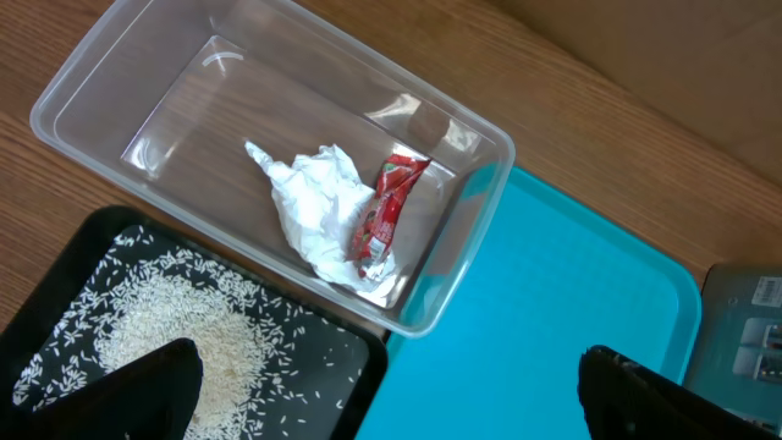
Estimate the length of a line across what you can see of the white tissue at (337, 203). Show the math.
Real size ≈ 9.1 cm
Opposite edges: (282, 229), (372, 188)
Size in pixels = √((372 − 282)² + (229 − 188)²) = 99 px
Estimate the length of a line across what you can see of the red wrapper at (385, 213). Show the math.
Real size ≈ 3.0 cm
Opposite edges: (367, 205), (397, 219)
Size in pixels = √((397 − 367)² + (219 − 205)²) = 33 px
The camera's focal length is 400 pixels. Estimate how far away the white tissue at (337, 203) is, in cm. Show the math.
Distance = focal length × real size ÷ size in pixels = 400 × 9.1 ÷ 99 = 36.8 cm
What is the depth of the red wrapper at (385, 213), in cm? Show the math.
Distance = focal length × real size ÷ size in pixels = 400 × 3.0 ÷ 33 = 36.4 cm
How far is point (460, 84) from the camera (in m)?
0.442
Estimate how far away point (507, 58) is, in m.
0.460
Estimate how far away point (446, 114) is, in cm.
33.4
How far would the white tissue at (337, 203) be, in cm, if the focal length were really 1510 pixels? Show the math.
Distance = focal length × real size ÷ size in pixels = 1510 × 9.1 ÷ 99 = 138.8 cm
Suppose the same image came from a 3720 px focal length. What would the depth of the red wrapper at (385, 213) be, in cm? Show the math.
Distance = focal length × real size ÷ size in pixels = 3720 × 3.0 ÷ 33 = 338.2 cm
